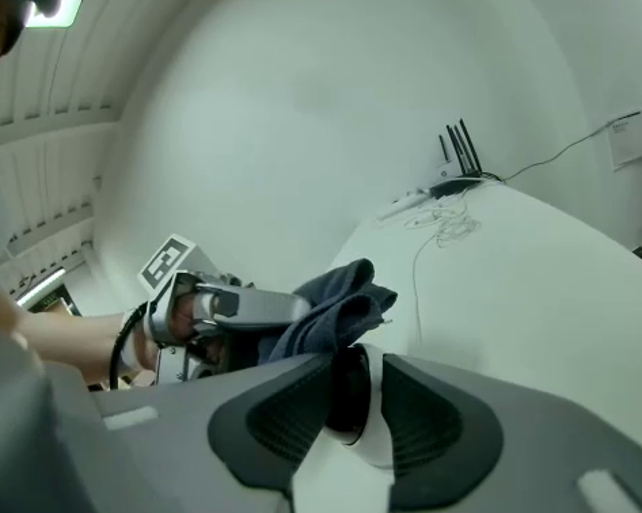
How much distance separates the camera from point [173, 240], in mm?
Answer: Approx. 191 millimetres.
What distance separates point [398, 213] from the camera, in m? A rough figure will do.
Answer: Approx. 0.79 metres.
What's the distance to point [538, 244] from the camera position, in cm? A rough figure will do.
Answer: Approx. 20 centimetres.
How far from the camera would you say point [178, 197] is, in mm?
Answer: Approx. 1493 millimetres.
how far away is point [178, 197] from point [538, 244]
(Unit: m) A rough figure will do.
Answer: Approx. 2.00 metres.
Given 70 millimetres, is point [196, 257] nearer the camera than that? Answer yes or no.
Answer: No.
